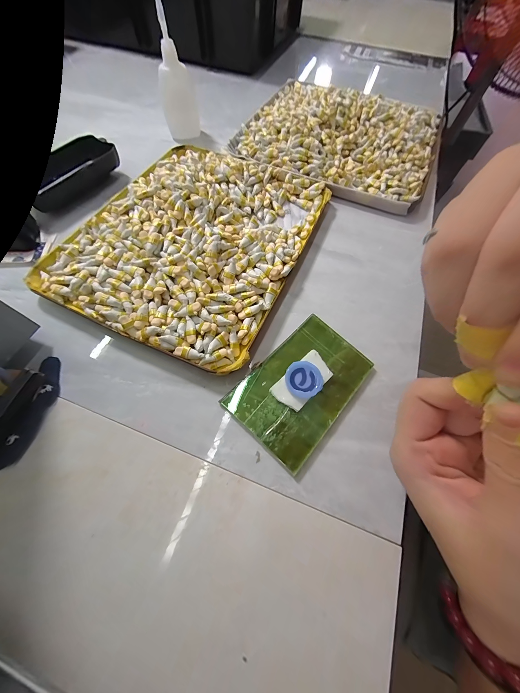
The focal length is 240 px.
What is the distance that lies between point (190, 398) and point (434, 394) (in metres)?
0.149

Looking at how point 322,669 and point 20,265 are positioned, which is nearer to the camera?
point 322,669

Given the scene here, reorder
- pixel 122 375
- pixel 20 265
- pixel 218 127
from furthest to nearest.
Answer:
pixel 218 127 > pixel 20 265 > pixel 122 375

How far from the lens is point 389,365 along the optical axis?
0.620 feet

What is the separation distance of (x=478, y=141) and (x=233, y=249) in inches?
66.20

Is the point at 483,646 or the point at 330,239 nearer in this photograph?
the point at 483,646

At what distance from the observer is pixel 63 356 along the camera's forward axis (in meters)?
0.185

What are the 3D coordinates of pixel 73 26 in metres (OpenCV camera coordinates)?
(-0.333, -0.571, 0.425)

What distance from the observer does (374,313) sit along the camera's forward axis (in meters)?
0.212

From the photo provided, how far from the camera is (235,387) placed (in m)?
0.178

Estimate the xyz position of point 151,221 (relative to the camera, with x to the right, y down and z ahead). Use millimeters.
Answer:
(-100, -115, 219)

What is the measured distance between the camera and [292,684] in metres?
0.115

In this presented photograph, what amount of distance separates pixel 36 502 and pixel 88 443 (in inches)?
1.52

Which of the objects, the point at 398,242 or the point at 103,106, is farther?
the point at 103,106

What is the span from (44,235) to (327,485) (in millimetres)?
339

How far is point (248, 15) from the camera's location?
1.143 ft

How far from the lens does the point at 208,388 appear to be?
7.02 inches

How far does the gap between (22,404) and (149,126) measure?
386 millimetres

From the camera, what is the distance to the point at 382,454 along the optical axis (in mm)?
160

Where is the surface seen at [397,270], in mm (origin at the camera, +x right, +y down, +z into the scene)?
(134, -74, 232)

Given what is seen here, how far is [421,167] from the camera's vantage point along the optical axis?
28.8cm

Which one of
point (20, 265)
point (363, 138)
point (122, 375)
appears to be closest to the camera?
point (122, 375)

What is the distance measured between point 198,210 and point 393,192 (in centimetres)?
21.4
